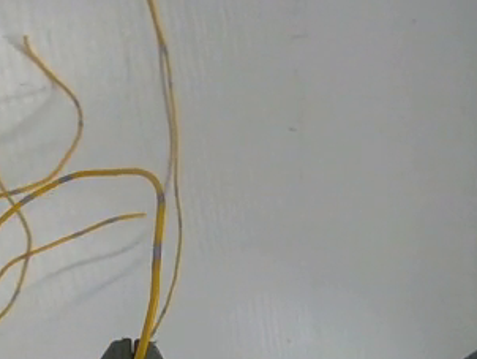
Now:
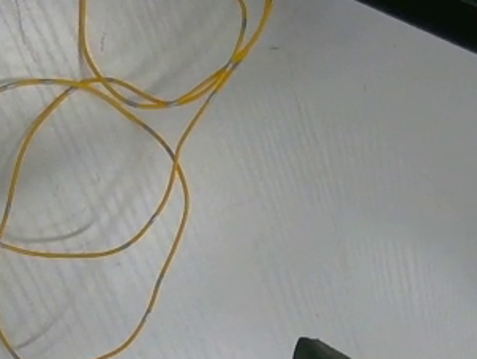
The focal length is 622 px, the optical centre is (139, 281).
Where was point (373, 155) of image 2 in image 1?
[344, 220]
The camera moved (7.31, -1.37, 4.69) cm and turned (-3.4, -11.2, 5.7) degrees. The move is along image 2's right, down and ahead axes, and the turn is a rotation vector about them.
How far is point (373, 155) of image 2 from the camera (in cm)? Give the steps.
Match in image 1: (344, 220)
Lens distortion: small
With the camera's turn undone = (344, 220) rotated by (3.4, 11.2, -5.7) degrees = (483, 147)
Shift in x = 483 - 373 = 110 px
Pixels from centre = 483 - 139 = 344 px
Depth = (focal length · move right - pixels from centre · move ahead) / shift = (622 · 7.31 - 344 · 4.69) / 110 = (4546.82 - 1613.36) / 110 = 2933.46 / 110 = 26.7 cm
